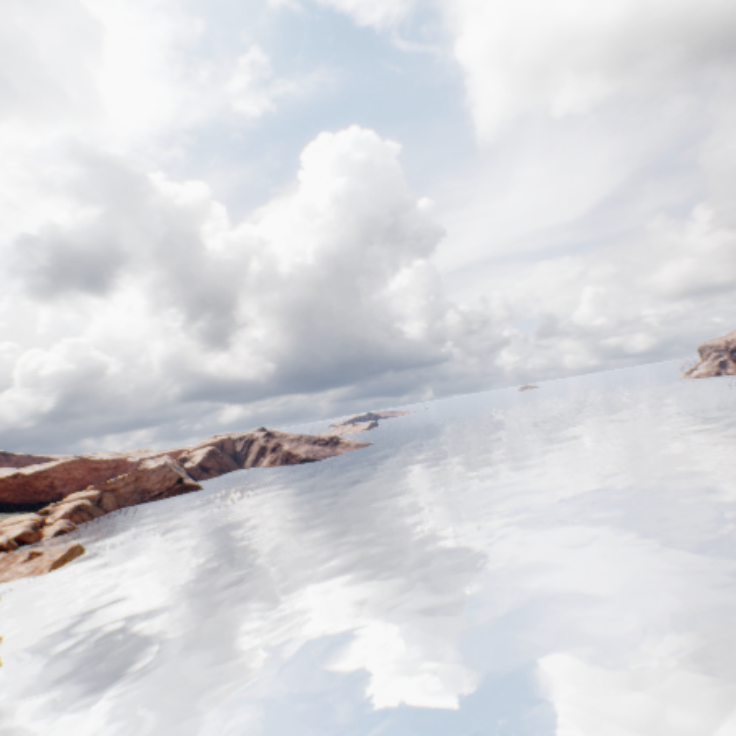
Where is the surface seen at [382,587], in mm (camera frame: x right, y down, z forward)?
(1115, 15801, 36976)

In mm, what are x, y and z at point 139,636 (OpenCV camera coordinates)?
(-15779, 18800, 36607)

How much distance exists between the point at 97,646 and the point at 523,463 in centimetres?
5742

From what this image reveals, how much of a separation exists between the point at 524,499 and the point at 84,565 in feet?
169

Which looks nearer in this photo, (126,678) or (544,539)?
(126,678)

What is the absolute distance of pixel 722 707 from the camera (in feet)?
61.4

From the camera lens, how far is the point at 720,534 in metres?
34.8

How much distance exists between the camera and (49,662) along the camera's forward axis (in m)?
35.1

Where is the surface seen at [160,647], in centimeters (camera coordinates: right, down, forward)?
(-1329, 1818, 3394)

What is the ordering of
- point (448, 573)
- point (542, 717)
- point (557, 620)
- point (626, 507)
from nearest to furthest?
point (542, 717)
point (557, 620)
point (448, 573)
point (626, 507)

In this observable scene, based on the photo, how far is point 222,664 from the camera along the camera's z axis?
98.3ft

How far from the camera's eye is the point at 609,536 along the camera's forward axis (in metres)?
38.7

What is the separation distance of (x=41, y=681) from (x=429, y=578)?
990 inches

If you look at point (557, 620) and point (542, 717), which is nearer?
point (542, 717)

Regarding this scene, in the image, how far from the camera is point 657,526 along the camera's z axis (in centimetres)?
3879

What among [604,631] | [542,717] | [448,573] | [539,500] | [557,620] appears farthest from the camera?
[539,500]

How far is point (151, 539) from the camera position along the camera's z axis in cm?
7047

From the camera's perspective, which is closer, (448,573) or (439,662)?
(439,662)

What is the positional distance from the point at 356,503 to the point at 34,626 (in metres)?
36.4

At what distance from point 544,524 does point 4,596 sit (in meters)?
54.7

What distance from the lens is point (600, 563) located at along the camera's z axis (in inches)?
1333

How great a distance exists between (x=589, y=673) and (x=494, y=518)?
1068 inches

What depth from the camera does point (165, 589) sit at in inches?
1825
